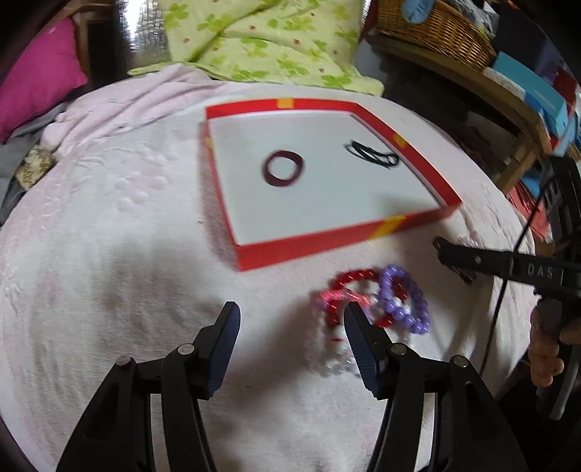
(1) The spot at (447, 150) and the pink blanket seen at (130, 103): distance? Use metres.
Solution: Roughly 0.706 metres
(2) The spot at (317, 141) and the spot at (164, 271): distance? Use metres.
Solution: Roughly 0.238 metres
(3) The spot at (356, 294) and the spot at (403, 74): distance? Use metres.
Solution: Roughly 1.201 metres
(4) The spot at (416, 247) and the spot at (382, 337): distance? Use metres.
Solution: Roughly 0.145 metres
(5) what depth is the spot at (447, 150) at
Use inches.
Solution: Roughly 15.3 inches
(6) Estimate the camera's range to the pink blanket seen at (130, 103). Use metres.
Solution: Roughly 0.291 metres
